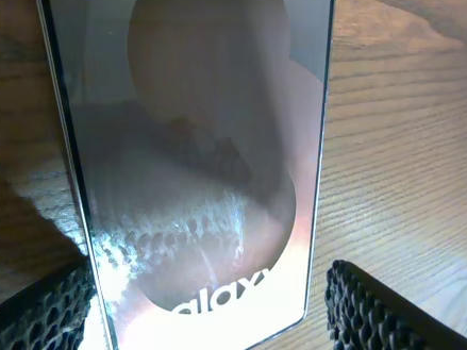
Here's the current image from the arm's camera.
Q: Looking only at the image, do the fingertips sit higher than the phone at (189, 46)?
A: no
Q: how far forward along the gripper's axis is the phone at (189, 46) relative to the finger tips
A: about 0.7 in
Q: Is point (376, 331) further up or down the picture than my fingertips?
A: down
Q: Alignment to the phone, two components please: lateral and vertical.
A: 0.1 in left / 2.3 in up
